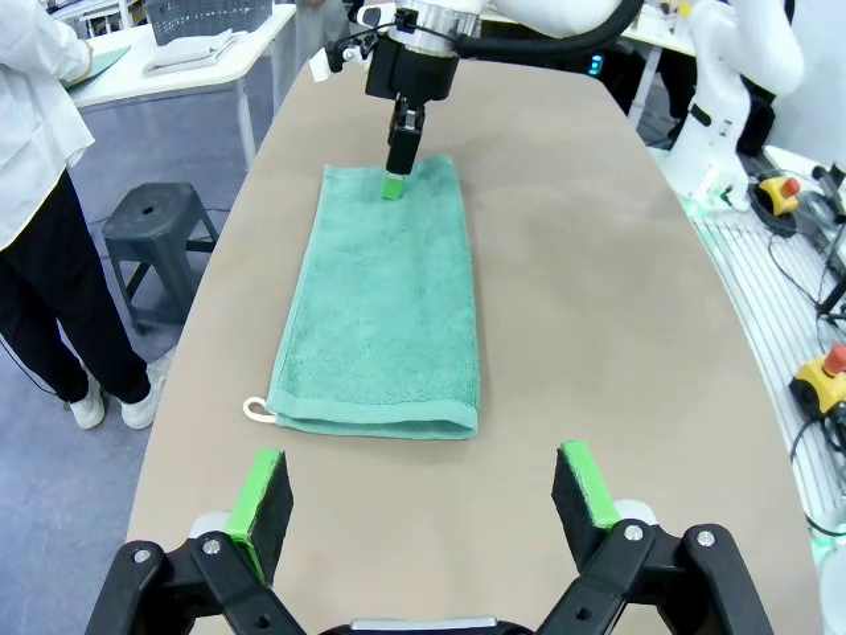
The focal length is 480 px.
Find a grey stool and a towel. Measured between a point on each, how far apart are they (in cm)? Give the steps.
Grey stool: pixel (153, 224), depth ≈ 120.4 cm
Towel: pixel (385, 306), depth ≈ 45.3 cm
Gap in the image plane ≈ 78.1 cm
Depth gap = 120.4 − 45.3 = 75.1 cm
Distance = √(gap in the image plane² + depth gap²) = √(78.1² + 75.1²) = 108.3 cm
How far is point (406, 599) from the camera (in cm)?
29.5
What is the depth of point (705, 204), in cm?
81.3
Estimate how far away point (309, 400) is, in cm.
38.7
